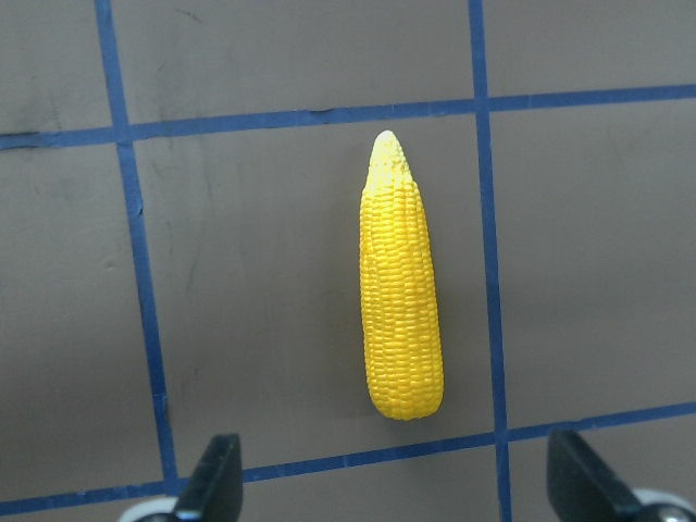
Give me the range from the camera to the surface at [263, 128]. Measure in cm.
33.2
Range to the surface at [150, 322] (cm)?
33.7
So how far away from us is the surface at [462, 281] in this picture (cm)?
35.8
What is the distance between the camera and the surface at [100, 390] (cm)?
33.8
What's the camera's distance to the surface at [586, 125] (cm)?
35.4
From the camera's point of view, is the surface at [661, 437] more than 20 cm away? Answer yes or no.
yes
